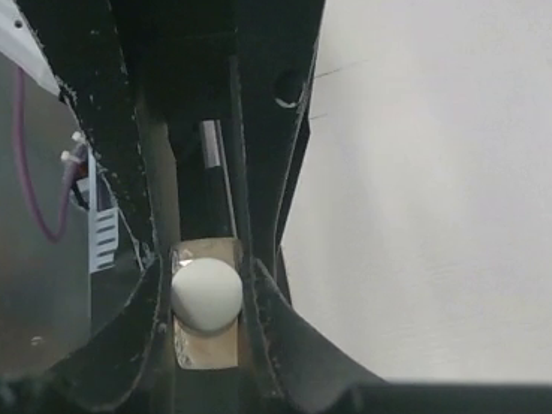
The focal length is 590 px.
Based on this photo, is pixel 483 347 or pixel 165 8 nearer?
pixel 165 8

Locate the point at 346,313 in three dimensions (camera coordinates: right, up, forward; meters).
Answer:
(0.048, -0.074, 0.414)

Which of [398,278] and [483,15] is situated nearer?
[398,278]

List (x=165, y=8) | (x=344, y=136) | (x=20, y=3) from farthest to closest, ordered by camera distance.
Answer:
1. (x=344, y=136)
2. (x=165, y=8)
3. (x=20, y=3)

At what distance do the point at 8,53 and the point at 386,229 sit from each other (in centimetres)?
29.0

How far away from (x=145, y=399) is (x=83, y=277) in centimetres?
44.3

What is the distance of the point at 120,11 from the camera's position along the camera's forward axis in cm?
13.9

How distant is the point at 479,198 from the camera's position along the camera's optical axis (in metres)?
0.425

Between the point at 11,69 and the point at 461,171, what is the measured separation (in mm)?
486

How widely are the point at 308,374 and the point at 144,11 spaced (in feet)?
0.329

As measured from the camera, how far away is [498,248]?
40.6cm

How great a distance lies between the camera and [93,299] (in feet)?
1.534

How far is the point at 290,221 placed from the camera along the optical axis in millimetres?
456

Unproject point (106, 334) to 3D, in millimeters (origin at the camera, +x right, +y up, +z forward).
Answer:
(-28, -21, 93)

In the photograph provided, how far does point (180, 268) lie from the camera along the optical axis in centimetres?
13.2

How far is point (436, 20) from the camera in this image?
0.501 m

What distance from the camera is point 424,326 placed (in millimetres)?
397

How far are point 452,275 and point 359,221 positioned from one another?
0.247 feet

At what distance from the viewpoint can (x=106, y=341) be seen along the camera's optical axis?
90mm

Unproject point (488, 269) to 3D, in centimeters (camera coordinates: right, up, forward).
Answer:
(14.0, -4.2, 40.2)

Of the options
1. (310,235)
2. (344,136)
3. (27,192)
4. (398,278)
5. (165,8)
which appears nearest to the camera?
(165,8)

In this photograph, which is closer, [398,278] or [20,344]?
[398,278]
